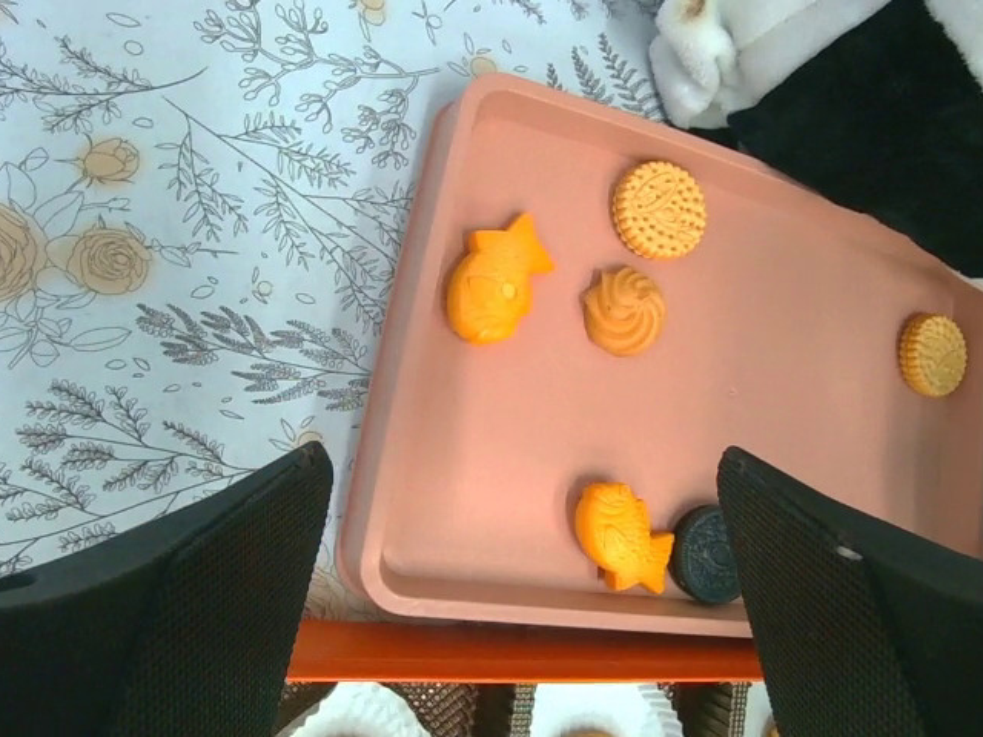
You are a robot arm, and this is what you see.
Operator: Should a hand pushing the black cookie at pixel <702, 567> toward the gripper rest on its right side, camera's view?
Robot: yes
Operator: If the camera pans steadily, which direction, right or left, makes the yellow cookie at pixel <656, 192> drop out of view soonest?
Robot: left
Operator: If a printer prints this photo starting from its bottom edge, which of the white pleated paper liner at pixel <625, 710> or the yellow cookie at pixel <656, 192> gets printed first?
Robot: the white pleated paper liner
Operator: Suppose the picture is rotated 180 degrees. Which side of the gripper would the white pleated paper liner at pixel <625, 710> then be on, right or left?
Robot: left
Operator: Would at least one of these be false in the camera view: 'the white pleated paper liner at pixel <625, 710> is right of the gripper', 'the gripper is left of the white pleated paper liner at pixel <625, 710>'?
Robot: no
